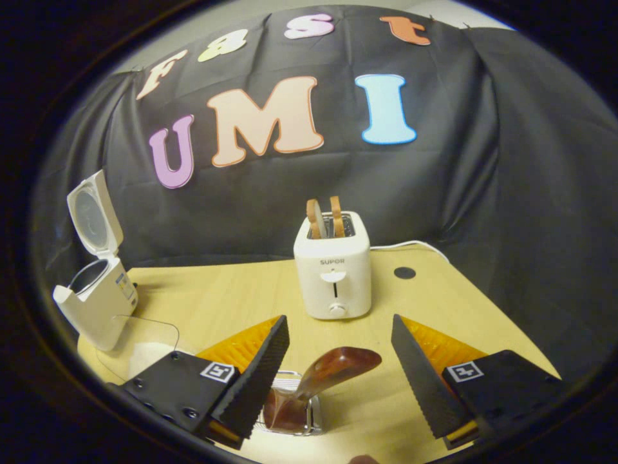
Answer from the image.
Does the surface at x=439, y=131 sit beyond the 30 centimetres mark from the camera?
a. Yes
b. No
a
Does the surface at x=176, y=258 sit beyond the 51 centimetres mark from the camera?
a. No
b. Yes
b
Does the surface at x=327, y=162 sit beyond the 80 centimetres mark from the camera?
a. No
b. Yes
a
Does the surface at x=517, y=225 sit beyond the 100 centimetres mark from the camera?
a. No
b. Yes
a
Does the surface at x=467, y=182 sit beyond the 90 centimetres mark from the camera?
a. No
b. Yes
a
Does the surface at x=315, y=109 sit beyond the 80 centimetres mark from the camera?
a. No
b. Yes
a
